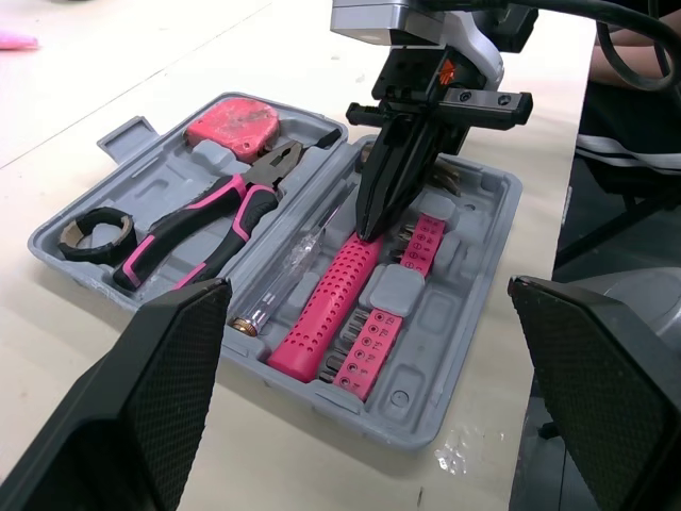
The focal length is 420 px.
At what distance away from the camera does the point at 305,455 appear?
7.17 inches

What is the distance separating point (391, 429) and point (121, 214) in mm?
200

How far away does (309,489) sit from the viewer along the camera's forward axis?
17.3 cm

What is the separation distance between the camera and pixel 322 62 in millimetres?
428

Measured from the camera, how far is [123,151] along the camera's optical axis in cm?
28.6

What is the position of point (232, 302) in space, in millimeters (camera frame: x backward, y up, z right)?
(-211, -23, -55)

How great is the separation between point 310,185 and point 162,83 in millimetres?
235

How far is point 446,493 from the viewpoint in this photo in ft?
0.571

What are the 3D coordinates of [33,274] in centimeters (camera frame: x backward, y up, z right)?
(-24.8, -1.0, -18.3)

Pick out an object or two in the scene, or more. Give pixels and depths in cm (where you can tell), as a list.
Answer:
- clear tester (293, 272)
- pliers (202, 219): 25.7 cm
- pink dotted handle (325, 313): 21.0 cm
- pink tape measure (236, 125): 31.5 cm
- tape roll (94, 232): 25.2 cm
- case (481, 261): 23.7 cm

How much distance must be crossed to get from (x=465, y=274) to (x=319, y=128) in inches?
6.28

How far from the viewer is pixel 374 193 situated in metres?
0.234

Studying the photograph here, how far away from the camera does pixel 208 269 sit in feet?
0.754

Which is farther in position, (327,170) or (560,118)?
(560,118)

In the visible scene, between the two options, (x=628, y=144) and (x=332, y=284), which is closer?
(x=332, y=284)

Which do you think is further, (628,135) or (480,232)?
(628,135)

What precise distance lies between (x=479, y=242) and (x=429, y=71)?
0.343 ft

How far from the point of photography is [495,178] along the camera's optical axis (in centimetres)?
27.7
